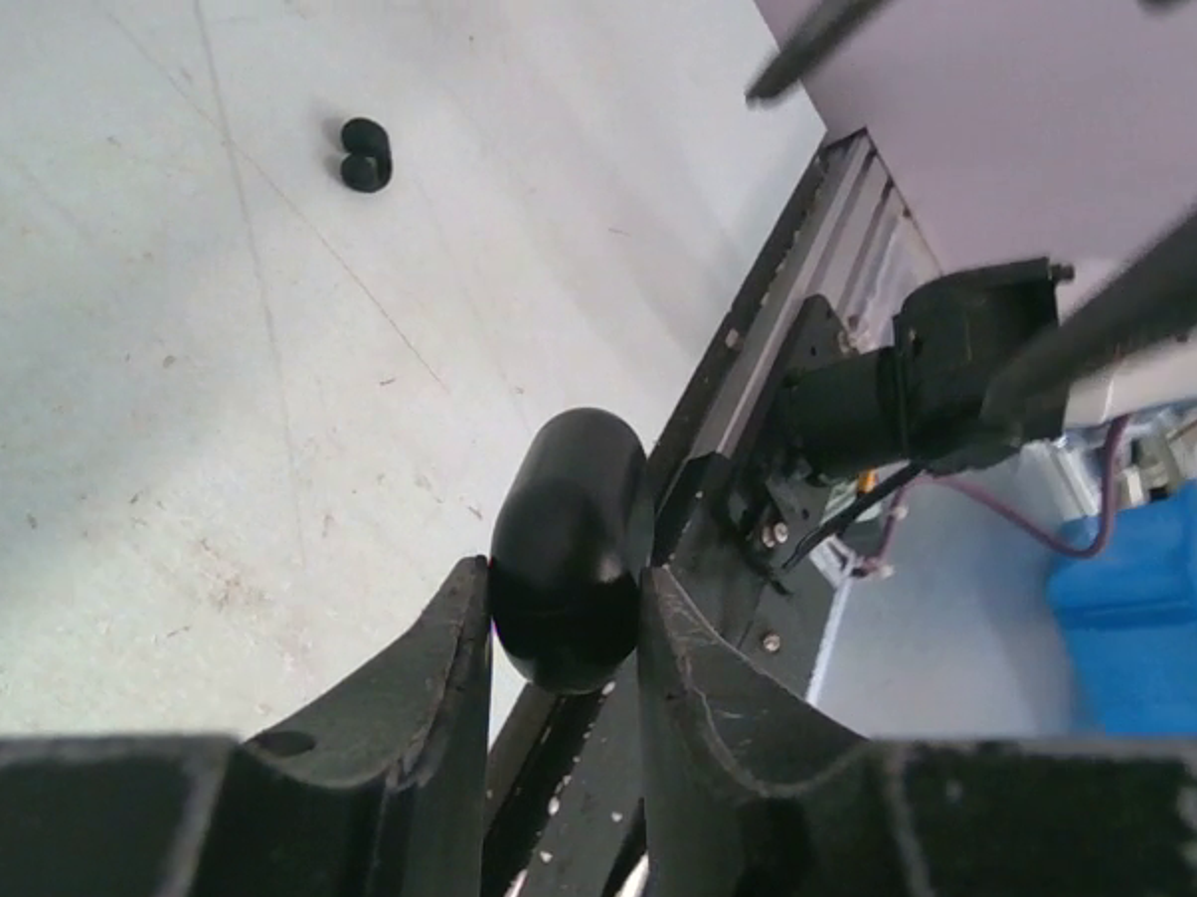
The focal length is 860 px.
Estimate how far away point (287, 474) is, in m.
0.274
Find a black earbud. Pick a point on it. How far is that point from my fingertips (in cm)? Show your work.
Where the fingertips would meet: pixel (572, 581), depth ~ 14.9 cm
Black earbud: pixel (366, 168), depth ~ 31.2 cm
Ahead = object depth - fingertip depth = 31.2 - 14.9 = 16.3 cm
Right of the fingertips ~ -7.8 cm
Down from the fingertips ~ -13.2 cm
Distance = sqrt(ahead**2 + right**2 + down**2) = sqrt(16.3**2 + (-7.8)**2 + (-13.2)**2) = 22.4 cm
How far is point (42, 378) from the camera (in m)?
0.230
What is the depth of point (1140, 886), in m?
0.031
